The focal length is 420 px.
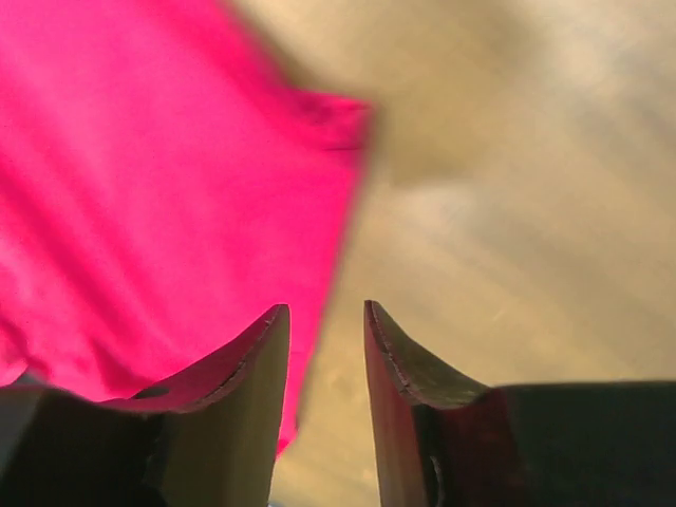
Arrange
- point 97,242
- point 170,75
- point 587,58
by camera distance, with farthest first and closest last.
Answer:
1. point 97,242
2. point 170,75
3. point 587,58

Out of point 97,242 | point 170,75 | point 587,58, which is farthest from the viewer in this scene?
point 97,242

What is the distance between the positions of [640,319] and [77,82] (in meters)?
0.281

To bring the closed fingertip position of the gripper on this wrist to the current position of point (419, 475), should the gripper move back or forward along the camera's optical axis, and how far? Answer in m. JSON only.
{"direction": "back", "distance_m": 0.090}

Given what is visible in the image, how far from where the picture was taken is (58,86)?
0.624ft

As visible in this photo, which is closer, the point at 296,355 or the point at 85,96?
the point at 85,96

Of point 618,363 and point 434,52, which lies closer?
point 434,52

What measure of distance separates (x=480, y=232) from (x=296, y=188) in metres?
0.087

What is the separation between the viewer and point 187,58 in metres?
0.172

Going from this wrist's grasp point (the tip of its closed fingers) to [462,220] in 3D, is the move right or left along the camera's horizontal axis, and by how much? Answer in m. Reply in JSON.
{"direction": "right", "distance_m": 0.060}

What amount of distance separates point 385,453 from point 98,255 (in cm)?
22.0

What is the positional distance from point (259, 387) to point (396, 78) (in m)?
0.127

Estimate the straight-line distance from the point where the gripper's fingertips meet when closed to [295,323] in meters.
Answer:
0.100

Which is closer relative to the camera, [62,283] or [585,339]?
[585,339]

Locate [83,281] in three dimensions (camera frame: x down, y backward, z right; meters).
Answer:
(0.015, -0.257, -0.159)

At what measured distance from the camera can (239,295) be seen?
24.0 centimetres

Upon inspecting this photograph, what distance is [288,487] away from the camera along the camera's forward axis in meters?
0.362

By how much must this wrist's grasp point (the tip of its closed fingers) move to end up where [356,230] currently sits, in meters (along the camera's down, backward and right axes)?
(-0.032, -0.055, 0.013)

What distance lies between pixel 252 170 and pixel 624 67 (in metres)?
0.150

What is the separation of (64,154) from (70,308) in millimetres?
111

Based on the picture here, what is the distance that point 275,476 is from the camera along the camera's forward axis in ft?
1.171

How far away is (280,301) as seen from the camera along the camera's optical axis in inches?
9.33

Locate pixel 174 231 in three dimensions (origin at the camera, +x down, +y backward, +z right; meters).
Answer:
(-0.013, -0.224, -0.089)

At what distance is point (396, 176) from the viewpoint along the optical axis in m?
0.185

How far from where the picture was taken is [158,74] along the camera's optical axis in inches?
7.02

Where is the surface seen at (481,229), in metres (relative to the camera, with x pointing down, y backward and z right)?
(-0.012, -0.189, 0.064)

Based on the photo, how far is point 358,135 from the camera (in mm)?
178
